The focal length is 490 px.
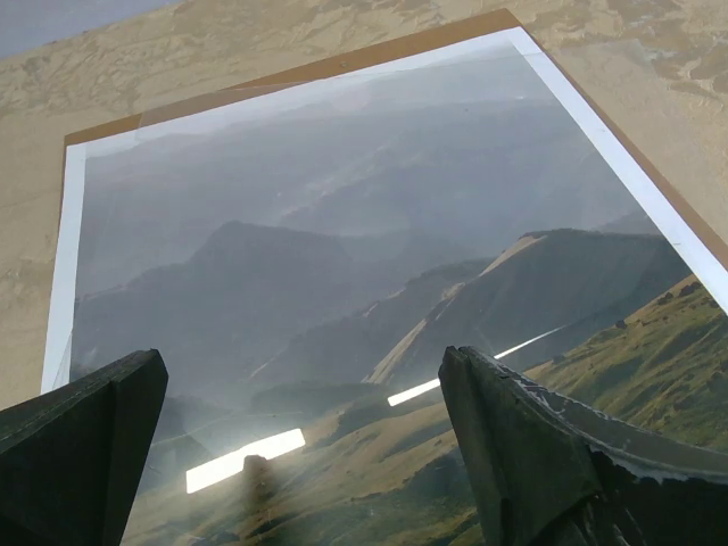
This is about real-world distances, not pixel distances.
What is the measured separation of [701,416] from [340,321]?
0.140 m

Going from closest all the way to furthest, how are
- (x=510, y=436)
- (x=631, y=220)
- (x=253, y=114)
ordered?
(x=510, y=436)
(x=631, y=220)
(x=253, y=114)

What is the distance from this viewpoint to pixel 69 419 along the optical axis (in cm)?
9.1

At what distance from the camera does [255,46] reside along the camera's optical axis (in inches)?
13.60

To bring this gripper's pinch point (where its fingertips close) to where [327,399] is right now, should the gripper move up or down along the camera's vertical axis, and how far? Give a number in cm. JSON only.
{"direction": "down", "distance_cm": 2.5}

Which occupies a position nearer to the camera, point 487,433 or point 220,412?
point 487,433

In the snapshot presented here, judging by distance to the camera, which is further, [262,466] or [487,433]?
[262,466]

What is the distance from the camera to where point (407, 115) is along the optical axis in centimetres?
28.8

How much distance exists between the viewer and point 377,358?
206 mm

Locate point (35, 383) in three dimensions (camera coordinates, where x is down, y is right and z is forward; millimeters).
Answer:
(51, -151, 212)

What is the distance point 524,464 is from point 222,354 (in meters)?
0.148

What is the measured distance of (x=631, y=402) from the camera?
0.617ft

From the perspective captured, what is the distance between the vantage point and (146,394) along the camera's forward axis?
12.9 cm

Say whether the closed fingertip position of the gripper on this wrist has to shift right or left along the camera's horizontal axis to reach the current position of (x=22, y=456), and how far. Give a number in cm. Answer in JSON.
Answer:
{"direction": "left", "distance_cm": 3.9}

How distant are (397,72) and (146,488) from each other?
0.878 feet

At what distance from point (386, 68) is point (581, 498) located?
28.9 centimetres

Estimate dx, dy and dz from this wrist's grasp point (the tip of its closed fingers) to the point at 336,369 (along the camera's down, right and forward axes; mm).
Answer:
(14, 6, 58)

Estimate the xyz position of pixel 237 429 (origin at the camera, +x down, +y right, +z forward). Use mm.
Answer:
(63, -51, 193)

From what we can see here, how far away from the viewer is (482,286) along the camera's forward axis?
8.70 inches

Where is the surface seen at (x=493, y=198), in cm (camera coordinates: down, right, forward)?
(-3.7, 6.3, 24.8)

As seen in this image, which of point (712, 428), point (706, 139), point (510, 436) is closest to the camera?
point (510, 436)

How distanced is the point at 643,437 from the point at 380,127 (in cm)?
23.1

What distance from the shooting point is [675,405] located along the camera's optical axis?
0.186 metres

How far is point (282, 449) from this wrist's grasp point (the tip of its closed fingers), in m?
0.061

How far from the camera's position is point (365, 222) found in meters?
0.246

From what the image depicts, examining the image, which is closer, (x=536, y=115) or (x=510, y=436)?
(x=510, y=436)

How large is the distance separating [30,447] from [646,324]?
8.41 inches
